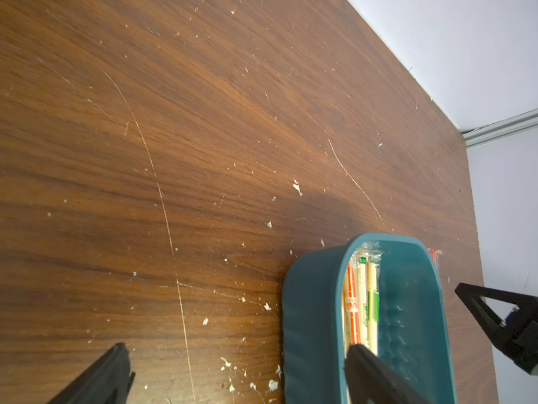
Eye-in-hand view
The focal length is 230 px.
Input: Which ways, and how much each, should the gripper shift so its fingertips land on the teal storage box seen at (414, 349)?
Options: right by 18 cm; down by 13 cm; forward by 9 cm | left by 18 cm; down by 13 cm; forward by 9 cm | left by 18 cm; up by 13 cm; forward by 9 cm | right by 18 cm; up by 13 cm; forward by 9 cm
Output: right by 18 cm; down by 13 cm; forward by 9 cm
